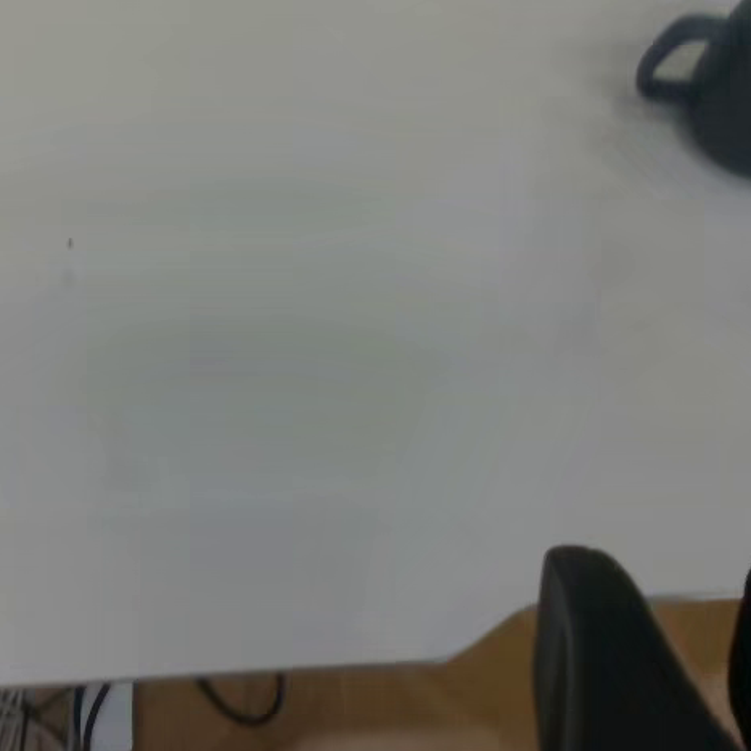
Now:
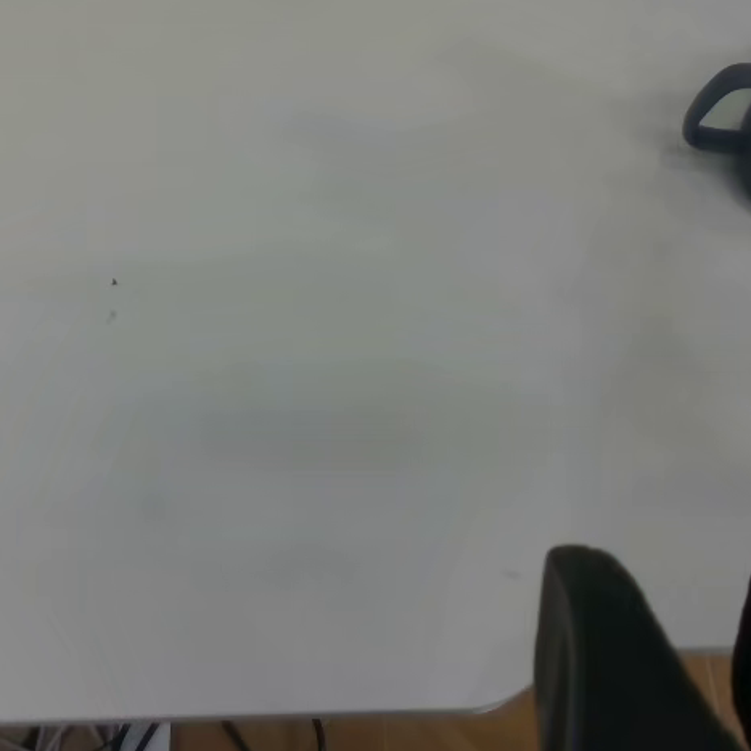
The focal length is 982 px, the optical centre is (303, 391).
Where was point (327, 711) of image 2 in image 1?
[293, 664]
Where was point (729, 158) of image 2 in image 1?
[680, 110]
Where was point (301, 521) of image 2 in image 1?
[264, 481]
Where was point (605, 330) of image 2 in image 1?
[558, 284]
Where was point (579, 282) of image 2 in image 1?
[533, 236]
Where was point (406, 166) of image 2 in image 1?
[360, 118]
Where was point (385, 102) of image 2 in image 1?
[338, 51]
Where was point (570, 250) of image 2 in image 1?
[524, 203]
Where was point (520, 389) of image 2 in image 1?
[476, 345]
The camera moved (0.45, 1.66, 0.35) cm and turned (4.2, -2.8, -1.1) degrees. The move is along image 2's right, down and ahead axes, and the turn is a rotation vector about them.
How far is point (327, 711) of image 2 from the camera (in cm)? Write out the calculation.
Match in image 1: (293, 664)
Lens distortion: small
With the camera's turn undone = (293, 664) rotated by (-4.2, 2.8, 1.1) degrees = (335, 744)
Disparity in y = 744 - 711 = 33 px
Pixels from centre = 744 - 391 = 353 px
Depth = (focal length · move down - pixels from centre · move ahead) / disparity = (982 · 1.66 - 353 · 0.35) / 33 = (1630.12 - 123.55) / 33 = 1506.57 / 33 = 45.7 cm
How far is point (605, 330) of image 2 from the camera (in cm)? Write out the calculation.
Match in image 1: (558, 284)
Lens distortion: small
With the camera's turn undone = (558, 284) rotated by (-4.2, 2.8, 1.1) degrees = (610, 361)
Disparity in y = 361 - 330 = 31 px
Pixels from centre = 361 - 391 = -30 px
Depth = (focal length · move down - pixels from centre · move ahead) / disparity = (982 · 1.66 - (-30) · 0.35) / 31 = (1630.12 - (-10.5)) / 31 = 1640.62 / 31 = 52.9 cm
